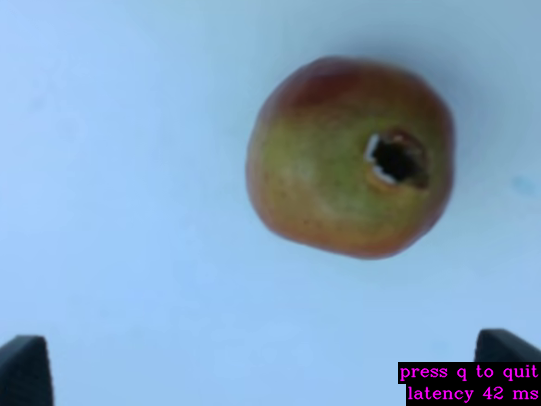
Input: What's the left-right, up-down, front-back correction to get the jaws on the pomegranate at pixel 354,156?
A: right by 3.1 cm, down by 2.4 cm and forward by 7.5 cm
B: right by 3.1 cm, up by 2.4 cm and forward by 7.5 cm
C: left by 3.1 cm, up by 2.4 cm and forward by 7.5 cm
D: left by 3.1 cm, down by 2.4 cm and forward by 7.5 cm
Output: B: right by 3.1 cm, up by 2.4 cm and forward by 7.5 cm
